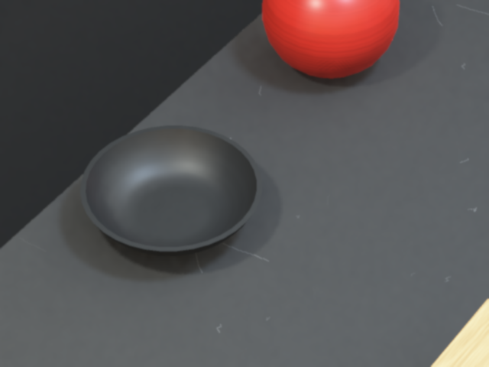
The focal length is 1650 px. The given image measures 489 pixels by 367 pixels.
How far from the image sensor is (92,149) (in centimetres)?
125.1

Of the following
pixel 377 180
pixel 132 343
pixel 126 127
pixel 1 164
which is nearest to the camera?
pixel 132 343

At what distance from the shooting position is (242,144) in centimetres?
98.4

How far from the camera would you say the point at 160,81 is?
4.255 ft

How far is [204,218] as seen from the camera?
0.93m

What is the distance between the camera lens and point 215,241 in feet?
2.92

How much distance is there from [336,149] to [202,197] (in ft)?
0.30

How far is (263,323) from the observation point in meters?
0.88

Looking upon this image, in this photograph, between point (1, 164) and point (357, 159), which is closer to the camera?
point (357, 159)

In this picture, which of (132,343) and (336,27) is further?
(336,27)

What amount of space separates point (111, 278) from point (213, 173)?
93mm

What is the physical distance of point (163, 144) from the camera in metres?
0.96

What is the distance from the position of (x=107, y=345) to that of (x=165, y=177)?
12.7 cm

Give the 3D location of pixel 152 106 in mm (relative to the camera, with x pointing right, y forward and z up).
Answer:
(-73, 1303, 61)

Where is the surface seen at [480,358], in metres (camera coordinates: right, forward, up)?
(0.115, 0.805, -0.086)

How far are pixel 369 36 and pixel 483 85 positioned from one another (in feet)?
0.29

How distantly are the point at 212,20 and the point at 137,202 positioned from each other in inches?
16.26

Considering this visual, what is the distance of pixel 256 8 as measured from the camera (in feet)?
4.54

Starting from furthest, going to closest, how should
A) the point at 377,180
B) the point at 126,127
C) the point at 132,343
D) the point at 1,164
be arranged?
the point at 126,127, the point at 1,164, the point at 377,180, the point at 132,343

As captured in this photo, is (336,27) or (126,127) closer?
(336,27)

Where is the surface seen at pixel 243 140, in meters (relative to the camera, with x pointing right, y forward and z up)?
(-0.001, 0.986, 0.026)

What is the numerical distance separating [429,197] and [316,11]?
5.08 inches

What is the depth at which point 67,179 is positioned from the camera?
1238 millimetres
